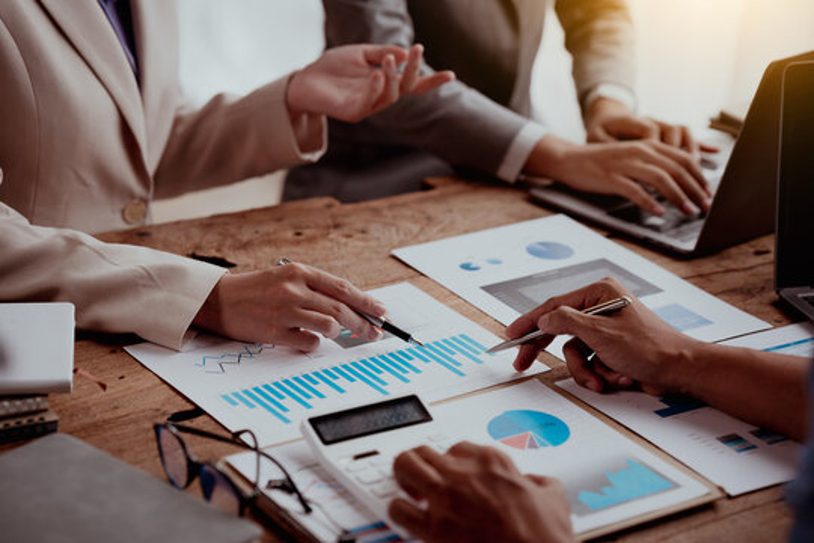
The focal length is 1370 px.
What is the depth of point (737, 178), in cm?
142.2
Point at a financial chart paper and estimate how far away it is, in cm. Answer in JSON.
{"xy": [335, 368], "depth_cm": 117.2}
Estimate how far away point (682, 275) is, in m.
1.42
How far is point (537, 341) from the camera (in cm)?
119.7
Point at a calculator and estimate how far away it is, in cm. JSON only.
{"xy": [373, 447], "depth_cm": 102.0}
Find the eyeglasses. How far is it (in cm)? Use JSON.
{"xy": [213, 474], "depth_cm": 95.7}
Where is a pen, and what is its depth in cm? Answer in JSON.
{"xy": [541, 334], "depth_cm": 119.1}
